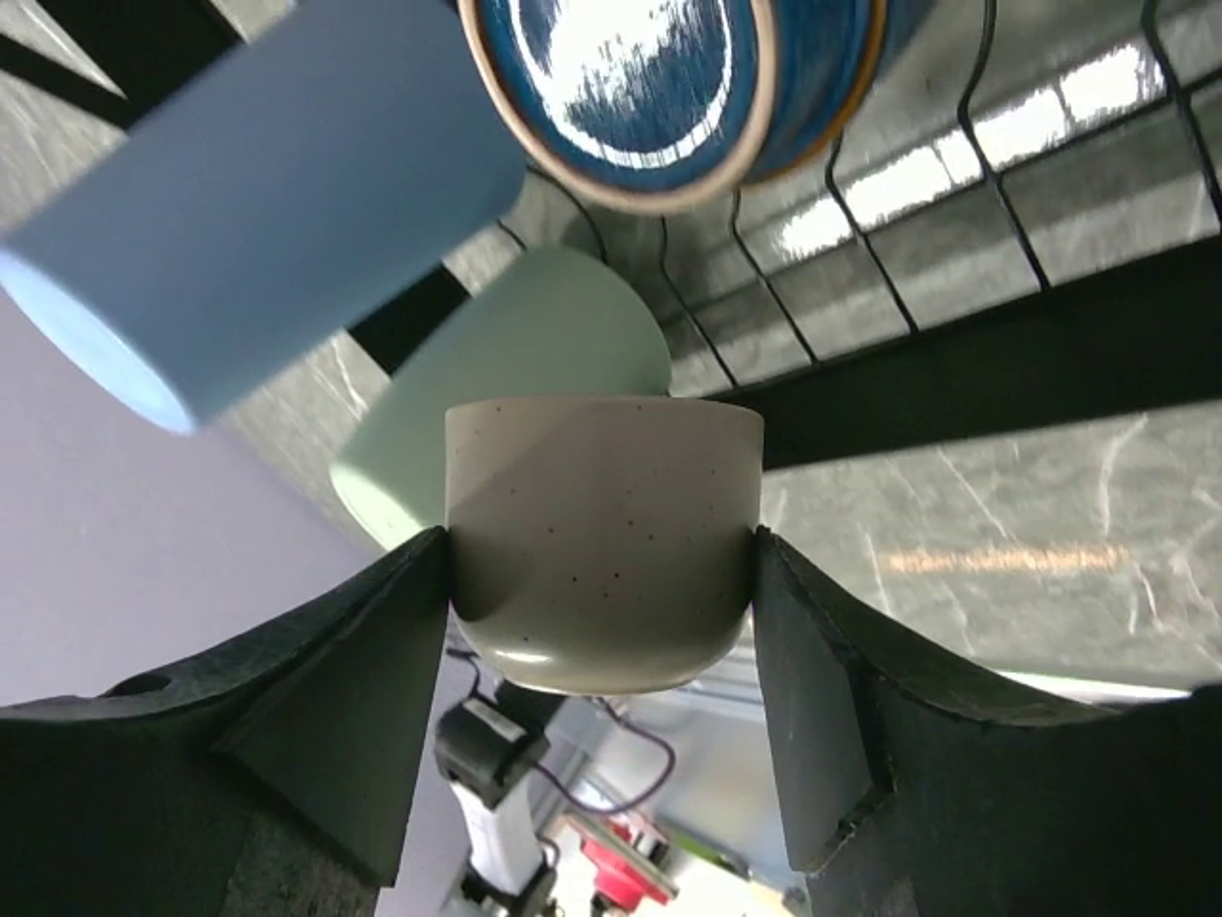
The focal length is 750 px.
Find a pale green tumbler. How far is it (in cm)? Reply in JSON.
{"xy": [558, 325], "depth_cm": 24.2}
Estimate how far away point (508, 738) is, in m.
0.650
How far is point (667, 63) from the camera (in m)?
0.098
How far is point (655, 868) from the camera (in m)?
1.546
